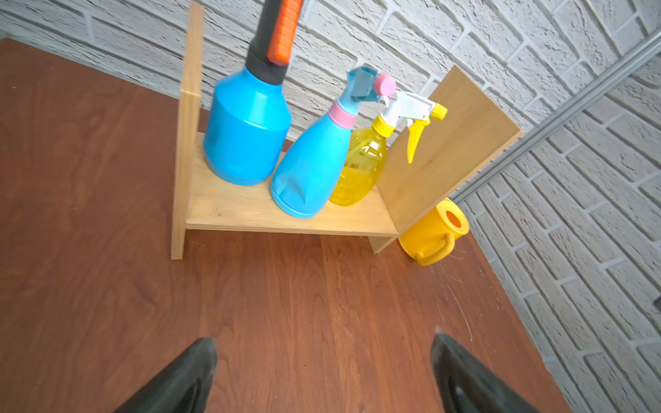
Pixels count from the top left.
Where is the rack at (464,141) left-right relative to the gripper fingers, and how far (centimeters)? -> Right by 20.5 cm
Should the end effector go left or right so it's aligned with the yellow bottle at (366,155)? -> Right
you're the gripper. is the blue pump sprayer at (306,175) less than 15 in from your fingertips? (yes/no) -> Yes
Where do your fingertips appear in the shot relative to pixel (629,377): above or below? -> Above
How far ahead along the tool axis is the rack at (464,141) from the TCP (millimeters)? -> 285 mm
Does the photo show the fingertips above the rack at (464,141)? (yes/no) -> No
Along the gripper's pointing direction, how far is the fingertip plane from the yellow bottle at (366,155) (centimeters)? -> 27.2 cm
